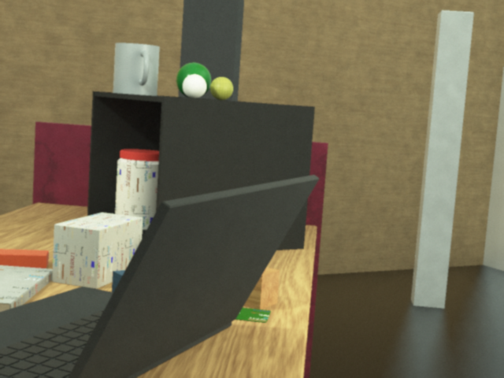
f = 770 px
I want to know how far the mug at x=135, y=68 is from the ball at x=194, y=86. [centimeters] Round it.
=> About 12 cm
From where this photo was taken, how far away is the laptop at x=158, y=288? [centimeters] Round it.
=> About 62 cm
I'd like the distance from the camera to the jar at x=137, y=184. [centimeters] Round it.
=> About 137 cm
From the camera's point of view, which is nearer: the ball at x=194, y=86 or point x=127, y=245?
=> Point x=127, y=245
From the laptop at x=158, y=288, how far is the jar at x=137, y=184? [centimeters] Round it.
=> About 77 cm
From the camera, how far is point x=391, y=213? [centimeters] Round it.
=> About 453 cm
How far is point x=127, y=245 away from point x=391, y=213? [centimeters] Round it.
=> About 359 cm
